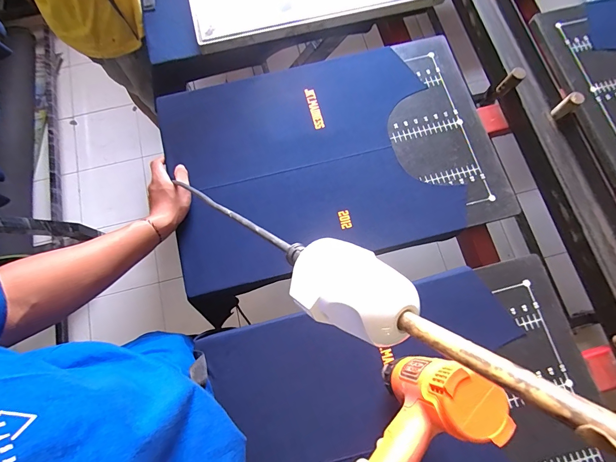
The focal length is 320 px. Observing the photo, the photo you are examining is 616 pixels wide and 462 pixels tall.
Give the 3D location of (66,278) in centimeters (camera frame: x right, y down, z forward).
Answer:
(-30.2, 5.9, 40.5)

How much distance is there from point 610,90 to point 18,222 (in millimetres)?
1733

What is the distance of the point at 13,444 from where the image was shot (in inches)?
7.42

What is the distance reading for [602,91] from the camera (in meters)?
0.637

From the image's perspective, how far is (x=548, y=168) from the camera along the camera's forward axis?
22.79 inches

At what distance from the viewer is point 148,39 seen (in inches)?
28.41

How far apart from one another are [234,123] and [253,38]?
0.636ft

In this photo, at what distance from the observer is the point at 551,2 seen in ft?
2.436

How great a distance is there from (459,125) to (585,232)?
10.97 inches

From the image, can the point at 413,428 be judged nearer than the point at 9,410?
No

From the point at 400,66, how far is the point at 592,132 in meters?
0.387

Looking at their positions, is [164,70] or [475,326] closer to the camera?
[475,326]

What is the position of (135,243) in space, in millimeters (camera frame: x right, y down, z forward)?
(-257, 18, 480)

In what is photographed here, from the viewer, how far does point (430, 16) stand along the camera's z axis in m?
1.640

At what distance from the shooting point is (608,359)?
0.535 m

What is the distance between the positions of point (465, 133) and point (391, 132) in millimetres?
141

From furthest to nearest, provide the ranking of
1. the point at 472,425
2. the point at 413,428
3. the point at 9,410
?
the point at 413,428 > the point at 472,425 > the point at 9,410

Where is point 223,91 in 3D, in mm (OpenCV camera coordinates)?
(-173, -286, 659)

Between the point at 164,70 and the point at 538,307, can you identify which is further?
the point at 164,70

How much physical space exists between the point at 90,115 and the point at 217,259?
5.814ft

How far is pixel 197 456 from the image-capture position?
323mm

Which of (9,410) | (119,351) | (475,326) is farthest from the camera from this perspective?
(475,326)

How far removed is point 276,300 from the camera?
0.852m
